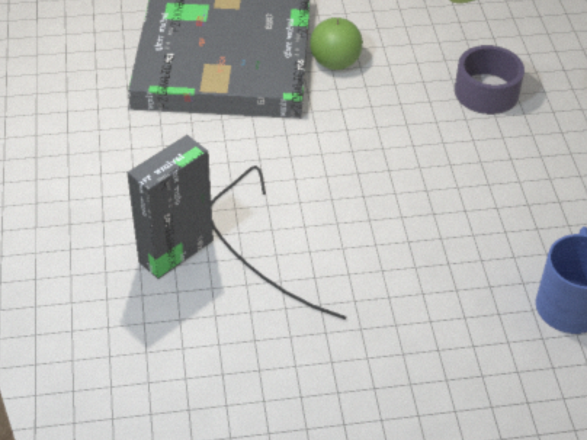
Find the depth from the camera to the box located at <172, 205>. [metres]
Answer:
It's about 1.34 metres away.
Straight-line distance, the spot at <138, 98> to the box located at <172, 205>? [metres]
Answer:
~0.30 metres
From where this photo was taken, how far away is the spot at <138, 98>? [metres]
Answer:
I'd estimate 1.59 metres.
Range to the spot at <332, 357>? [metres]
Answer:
1.34 metres from the camera.
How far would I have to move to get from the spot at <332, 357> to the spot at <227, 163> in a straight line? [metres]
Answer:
Roughly 0.34 metres.
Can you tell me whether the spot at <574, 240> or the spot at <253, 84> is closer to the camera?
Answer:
The spot at <574, 240> is closer to the camera.
